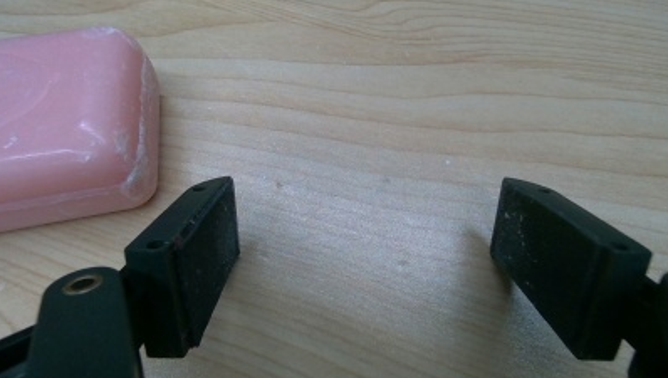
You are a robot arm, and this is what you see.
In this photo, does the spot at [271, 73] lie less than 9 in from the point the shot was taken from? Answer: yes
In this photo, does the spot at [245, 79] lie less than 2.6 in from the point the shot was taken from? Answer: no
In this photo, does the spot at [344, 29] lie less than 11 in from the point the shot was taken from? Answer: yes
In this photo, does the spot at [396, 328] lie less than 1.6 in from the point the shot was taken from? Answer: no
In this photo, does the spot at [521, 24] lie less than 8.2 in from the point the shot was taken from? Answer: yes
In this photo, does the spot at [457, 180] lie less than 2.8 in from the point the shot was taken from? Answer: no
